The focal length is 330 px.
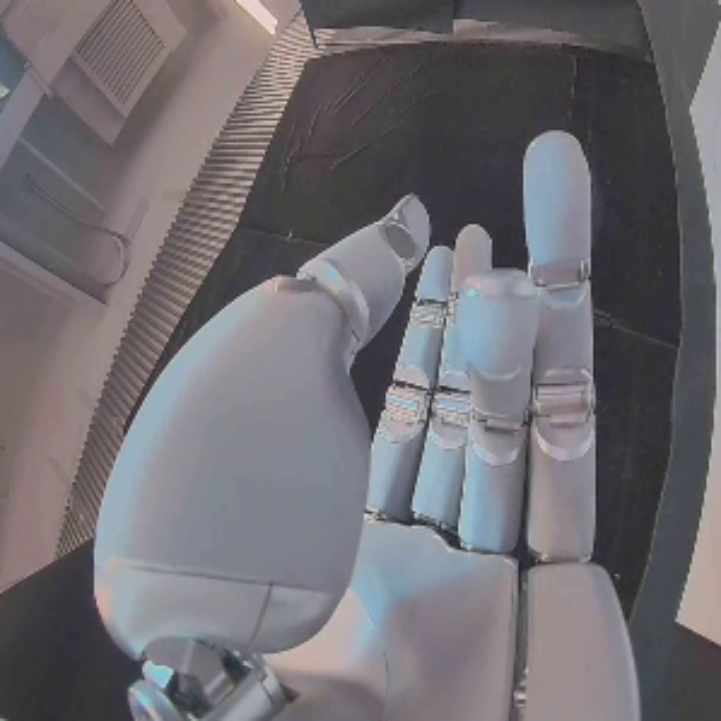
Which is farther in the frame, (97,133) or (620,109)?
(97,133)

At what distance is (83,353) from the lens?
138.0 cm

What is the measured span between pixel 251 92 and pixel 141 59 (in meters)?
0.787

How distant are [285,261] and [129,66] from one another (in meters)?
1.512

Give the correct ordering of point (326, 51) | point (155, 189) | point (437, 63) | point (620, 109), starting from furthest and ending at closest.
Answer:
1. point (155, 189)
2. point (326, 51)
3. point (437, 63)
4. point (620, 109)

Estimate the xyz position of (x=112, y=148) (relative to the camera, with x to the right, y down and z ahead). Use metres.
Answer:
(-1.371, -0.918, 1.329)

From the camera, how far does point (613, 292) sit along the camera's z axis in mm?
652

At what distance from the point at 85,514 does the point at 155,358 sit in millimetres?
886

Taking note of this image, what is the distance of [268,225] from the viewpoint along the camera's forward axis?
1084 millimetres

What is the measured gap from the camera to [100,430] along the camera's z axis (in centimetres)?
133.8

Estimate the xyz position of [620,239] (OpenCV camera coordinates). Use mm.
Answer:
(661, -229, 655)

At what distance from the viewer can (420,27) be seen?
3.145ft

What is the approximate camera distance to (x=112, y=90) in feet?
4.036

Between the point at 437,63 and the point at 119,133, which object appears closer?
the point at 437,63

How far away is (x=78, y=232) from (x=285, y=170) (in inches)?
49.36

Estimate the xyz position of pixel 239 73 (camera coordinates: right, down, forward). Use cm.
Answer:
(-72.8, -139.1, 159.8)

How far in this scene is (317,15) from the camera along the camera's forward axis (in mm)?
1065

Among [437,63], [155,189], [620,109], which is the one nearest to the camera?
[620,109]

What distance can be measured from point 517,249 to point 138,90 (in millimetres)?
2013

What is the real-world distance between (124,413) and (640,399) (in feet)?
6.071

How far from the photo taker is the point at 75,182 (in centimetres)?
123.5

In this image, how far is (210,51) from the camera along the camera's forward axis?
1.528 meters
